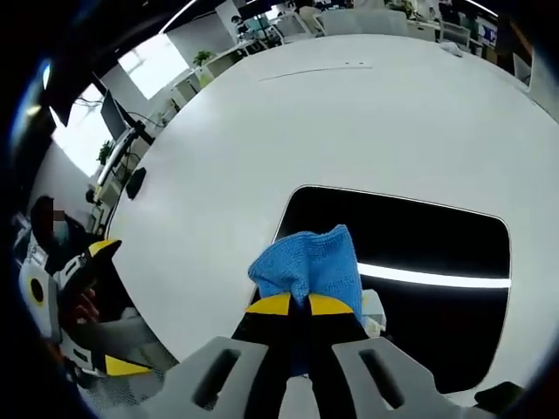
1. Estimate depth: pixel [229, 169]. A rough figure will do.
24 centimetres
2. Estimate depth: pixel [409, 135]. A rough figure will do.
17 centimetres
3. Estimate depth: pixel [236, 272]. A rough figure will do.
17 centimetres
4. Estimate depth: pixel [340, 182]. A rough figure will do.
18 centimetres
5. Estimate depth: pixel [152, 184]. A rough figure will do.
33 centimetres
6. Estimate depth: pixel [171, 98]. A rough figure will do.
295 centimetres
